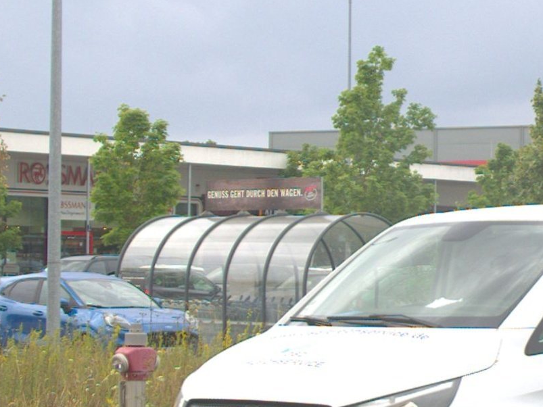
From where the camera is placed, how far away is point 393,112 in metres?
52.7

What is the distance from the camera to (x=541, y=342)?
11198 millimetres

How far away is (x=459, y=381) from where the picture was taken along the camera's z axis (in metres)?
11.0

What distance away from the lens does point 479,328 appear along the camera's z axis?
11.5m
